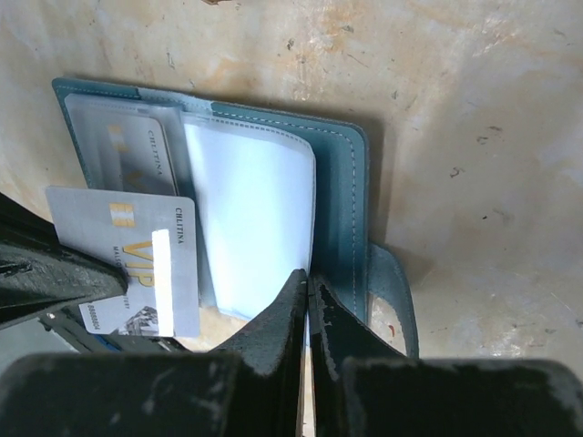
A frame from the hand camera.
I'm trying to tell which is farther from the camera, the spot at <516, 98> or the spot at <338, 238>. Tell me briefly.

The farther one is the spot at <338, 238>.

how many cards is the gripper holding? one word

One

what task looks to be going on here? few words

Moving a card at a wallet

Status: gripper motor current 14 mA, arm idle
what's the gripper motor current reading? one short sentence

The gripper motor current is 14 mA.

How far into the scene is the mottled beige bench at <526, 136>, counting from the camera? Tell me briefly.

The depth is 9.1 cm.

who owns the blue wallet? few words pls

Can't tell from the photo.

